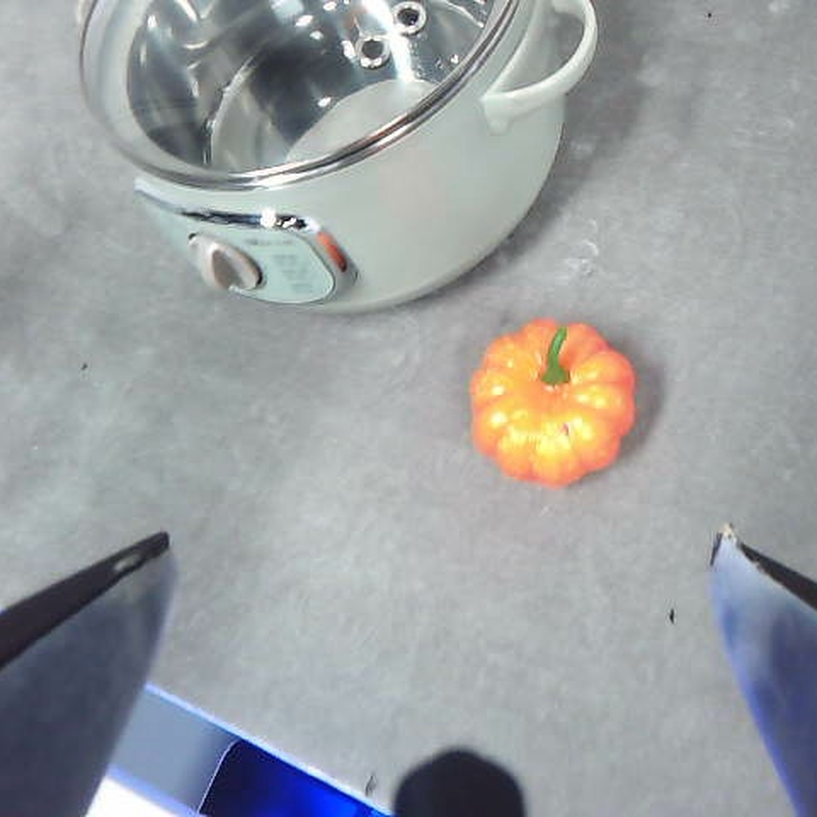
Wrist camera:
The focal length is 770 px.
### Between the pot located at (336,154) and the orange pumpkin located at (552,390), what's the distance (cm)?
Roughly 14.5 cm.

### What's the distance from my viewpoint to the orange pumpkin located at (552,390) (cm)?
36.4 cm.

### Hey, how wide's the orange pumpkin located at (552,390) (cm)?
Maybe 7.7 cm.

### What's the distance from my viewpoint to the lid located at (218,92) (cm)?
Approximately 48.6 cm.

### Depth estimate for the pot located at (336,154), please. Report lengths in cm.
Close to 33.4 cm.

